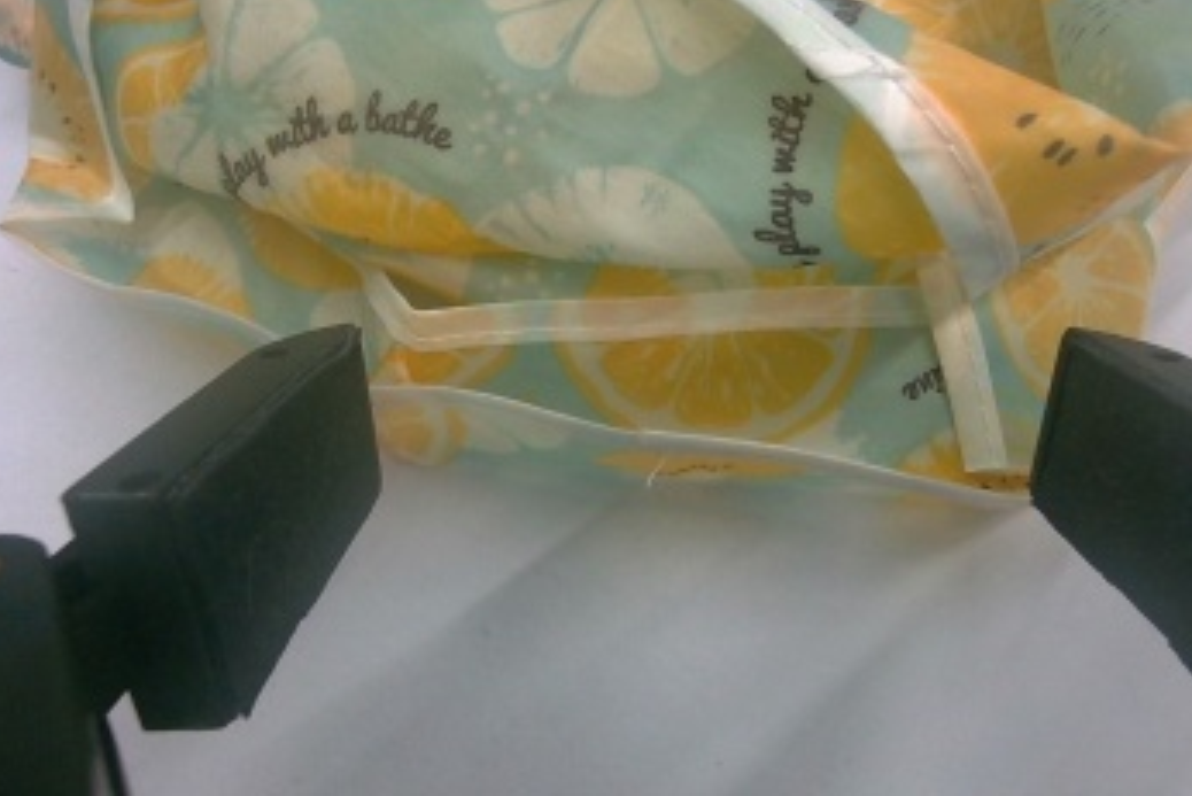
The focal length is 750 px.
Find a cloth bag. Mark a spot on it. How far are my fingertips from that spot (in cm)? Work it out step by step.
Where the fingertips would meet: at (721, 396), depth: about 11.2 cm
Cloth bag: at (711, 215), depth: about 10.4 cm
Forward = object depth - fingertip depth = 10.4 - 11.2 = -0.8 cm
Right of the fingertips: about -0.2 cm
Down from the fingertips: about -2.5 cm
Distance = sqrt(forward^2 + right^2 + down^2) = sqrt((-0.8)^2 + (-0.2)^2 + (-2.5)^2) = 2.6 cm
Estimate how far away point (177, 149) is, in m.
0.12
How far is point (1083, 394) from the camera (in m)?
0.09
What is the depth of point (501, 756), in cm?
10.7
